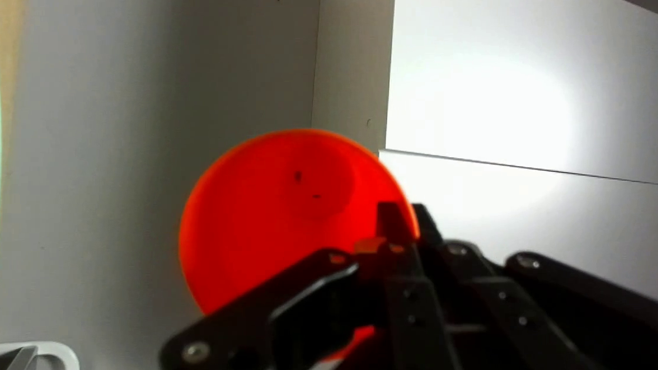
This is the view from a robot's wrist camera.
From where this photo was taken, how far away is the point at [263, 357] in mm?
86 millimetres
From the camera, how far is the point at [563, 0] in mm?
737 millimetres
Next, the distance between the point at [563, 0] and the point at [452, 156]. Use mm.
354 millimetres
